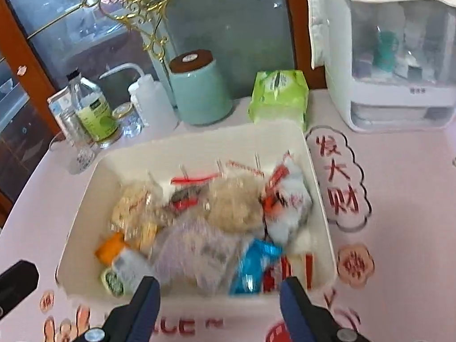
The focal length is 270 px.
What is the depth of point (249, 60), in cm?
54.6
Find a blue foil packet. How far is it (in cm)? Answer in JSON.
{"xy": [261, 253], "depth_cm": 29.3}
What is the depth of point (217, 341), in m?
0.29
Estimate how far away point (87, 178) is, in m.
0.54
